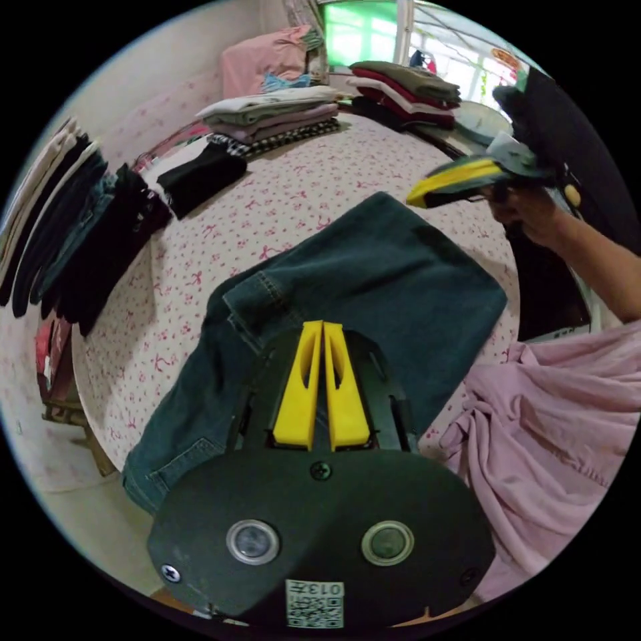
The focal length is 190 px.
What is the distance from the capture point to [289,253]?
0.728ft

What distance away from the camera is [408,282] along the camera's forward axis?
0.21 meters

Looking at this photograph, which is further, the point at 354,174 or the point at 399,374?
the point at 354,174

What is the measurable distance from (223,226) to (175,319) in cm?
17.7

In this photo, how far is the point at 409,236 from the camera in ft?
0.75

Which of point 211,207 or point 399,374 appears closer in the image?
point 399,374

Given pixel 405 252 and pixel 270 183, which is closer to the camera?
pixel 405 252

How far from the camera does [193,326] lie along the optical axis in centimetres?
22.7

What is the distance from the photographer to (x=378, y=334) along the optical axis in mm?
201

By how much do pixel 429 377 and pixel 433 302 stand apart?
0.09m

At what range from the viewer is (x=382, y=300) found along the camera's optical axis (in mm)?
210

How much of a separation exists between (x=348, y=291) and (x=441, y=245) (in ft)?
0.52

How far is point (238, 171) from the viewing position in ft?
0.99

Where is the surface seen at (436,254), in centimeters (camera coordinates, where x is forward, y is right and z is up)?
(21.8, 15.5, 9.6)

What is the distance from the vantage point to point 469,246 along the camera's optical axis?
0.25 m

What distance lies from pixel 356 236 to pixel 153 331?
34.1 cm

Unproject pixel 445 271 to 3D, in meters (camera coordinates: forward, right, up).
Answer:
(0.211, 0.162, 0.071)

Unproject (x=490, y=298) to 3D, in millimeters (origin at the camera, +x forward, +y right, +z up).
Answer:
(197, 233, 38)

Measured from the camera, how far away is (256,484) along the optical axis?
0.134ft

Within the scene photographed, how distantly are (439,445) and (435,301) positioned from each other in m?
0.18

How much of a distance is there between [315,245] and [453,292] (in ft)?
0.61
